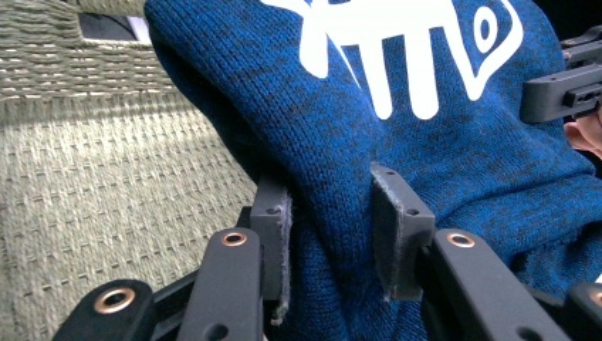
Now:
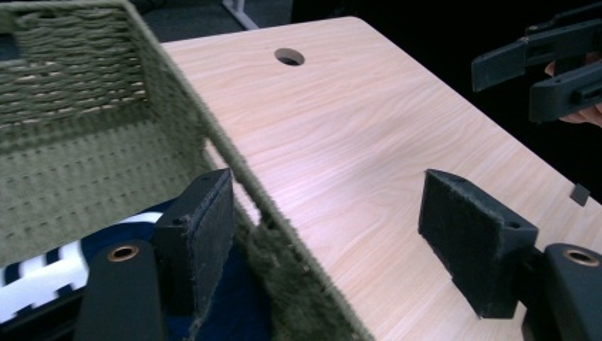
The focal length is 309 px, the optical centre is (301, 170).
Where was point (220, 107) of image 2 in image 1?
hidden
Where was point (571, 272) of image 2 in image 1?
on the gripper
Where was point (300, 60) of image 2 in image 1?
hidden
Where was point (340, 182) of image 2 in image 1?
hidden
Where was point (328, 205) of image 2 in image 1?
hidden
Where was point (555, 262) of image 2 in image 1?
on the gripper
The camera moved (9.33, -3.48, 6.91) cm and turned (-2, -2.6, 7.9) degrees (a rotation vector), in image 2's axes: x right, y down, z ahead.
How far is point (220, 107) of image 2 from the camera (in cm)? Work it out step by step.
Same point in image 1: hidden, so can't triangulate
Depth by eye: about 38.4 cm
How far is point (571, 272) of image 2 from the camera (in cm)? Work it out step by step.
Same point in image 1: it moves with the camera, so can't triangulate
Depth by eye: about 5.7 cm
